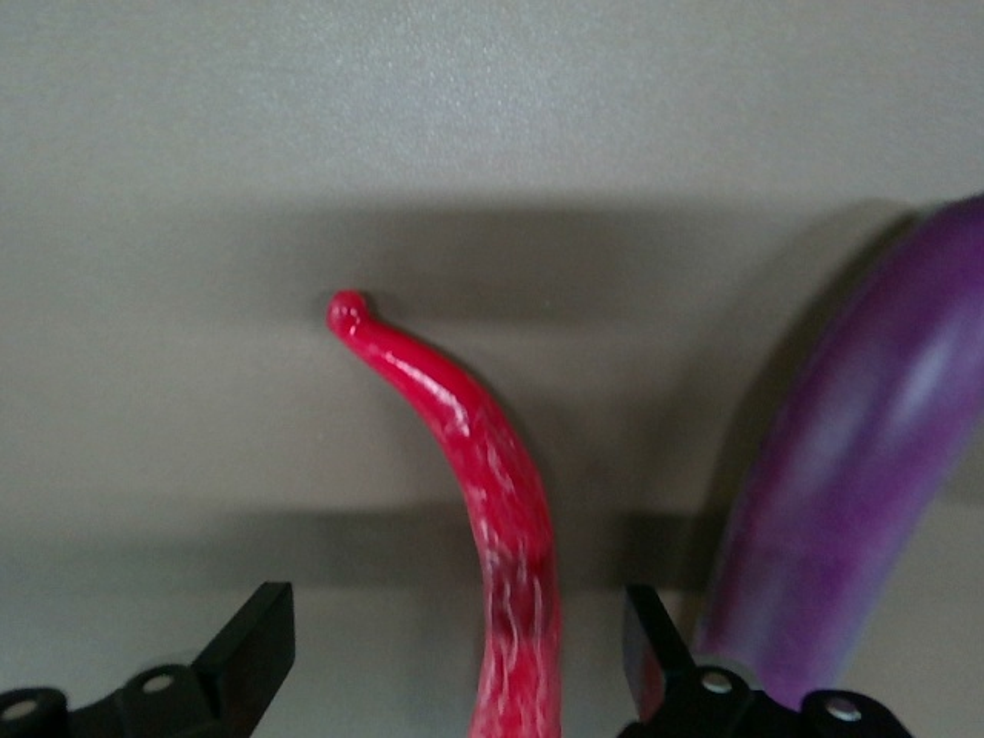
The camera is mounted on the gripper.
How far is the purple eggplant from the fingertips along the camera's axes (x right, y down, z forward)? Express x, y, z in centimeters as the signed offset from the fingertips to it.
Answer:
(9.6, -5.1, -2.9)
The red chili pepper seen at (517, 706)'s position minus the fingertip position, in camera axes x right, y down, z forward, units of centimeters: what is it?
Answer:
(1.6, 3.1, 0.3)
